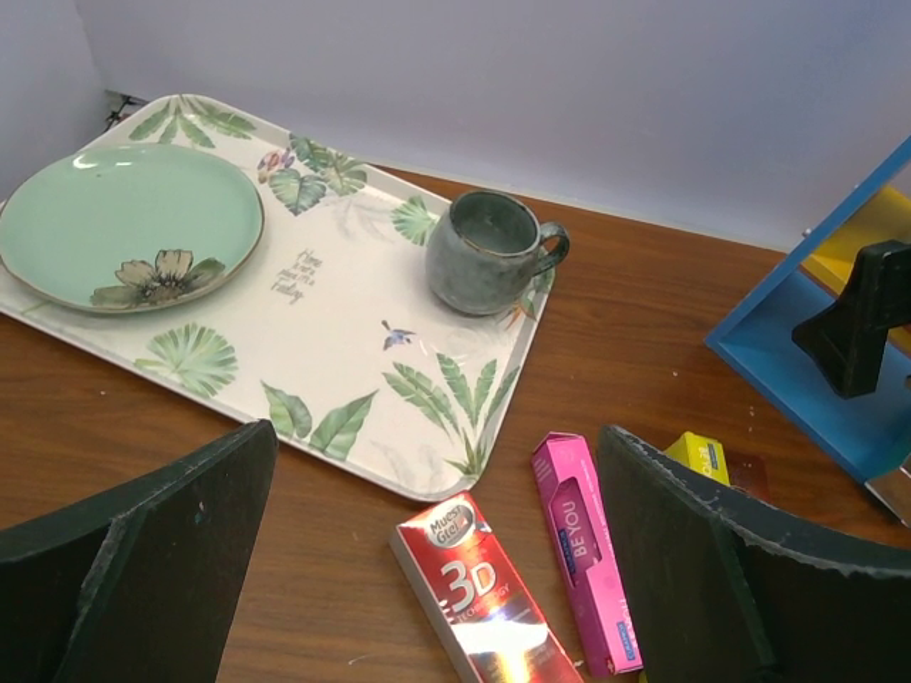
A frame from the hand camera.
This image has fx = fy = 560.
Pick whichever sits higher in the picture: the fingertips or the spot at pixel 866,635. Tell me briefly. In the picture, the fingertips appear higher than the spot at pixel 866,635.
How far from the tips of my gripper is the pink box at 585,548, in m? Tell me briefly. About 0.284 m straight-line.
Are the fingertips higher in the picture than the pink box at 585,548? Yes.
